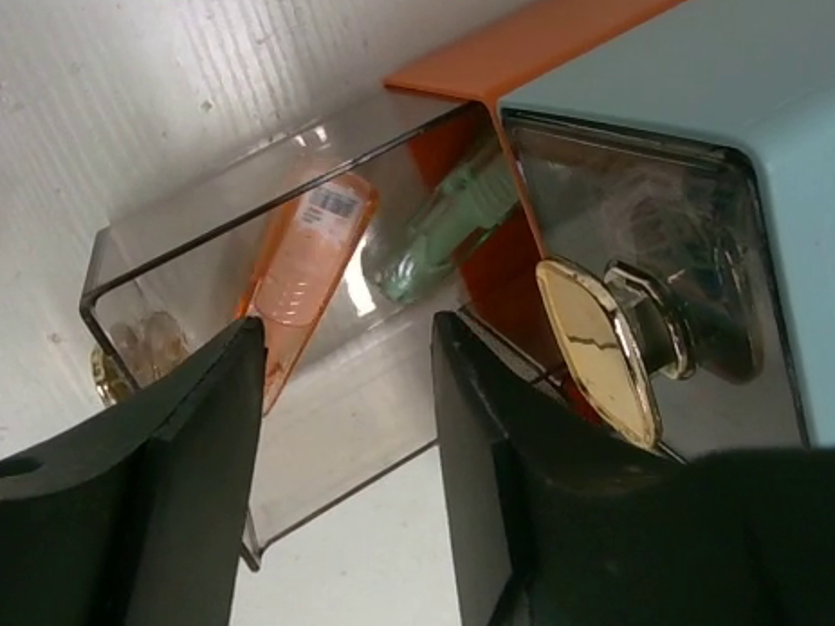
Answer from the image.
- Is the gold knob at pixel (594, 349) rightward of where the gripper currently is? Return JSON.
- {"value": true}
